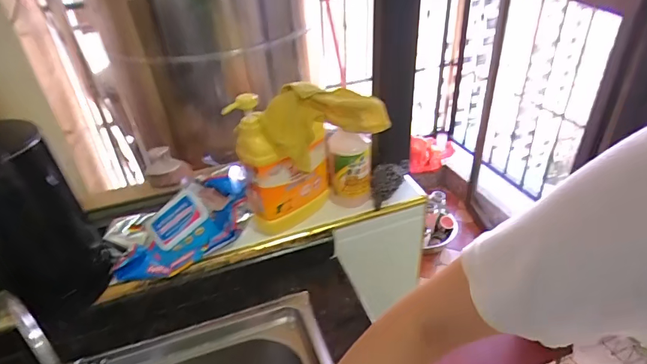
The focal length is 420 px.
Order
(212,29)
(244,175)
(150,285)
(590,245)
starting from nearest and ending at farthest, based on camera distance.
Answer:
(590,245)
(150,285)
(244,175)
(212,29)

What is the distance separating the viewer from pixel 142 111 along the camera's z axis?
1003 mm

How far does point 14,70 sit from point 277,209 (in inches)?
20.71

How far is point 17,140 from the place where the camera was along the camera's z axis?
511 mm

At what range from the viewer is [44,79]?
5.941ft

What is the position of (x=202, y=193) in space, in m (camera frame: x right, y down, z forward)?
(-0.207, 0.019, 0.718)

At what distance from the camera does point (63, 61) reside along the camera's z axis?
66.87 inches

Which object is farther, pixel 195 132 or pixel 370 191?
pixel 195 132

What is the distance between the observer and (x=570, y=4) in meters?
1.679

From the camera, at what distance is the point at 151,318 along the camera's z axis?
0.681 meters

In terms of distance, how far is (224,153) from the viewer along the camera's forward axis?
2.853 ft

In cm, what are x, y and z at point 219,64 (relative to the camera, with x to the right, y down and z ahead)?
(-22.7, -25.5, 91.5)

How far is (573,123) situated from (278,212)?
5.608 ft

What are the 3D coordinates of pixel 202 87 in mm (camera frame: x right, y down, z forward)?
(-286, -224, 988)

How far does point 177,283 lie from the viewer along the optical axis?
67.7 cm

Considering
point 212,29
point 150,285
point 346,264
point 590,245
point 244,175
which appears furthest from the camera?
point 212,29

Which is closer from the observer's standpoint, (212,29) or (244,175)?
(244,175)

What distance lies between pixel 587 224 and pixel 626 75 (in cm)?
117.4

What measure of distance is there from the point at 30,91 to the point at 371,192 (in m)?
0.658

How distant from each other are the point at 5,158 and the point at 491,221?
2.070 m

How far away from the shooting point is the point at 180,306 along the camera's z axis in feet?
2.270

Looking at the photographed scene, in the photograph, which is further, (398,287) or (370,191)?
(398,287)

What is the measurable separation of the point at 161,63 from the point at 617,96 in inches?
47.28
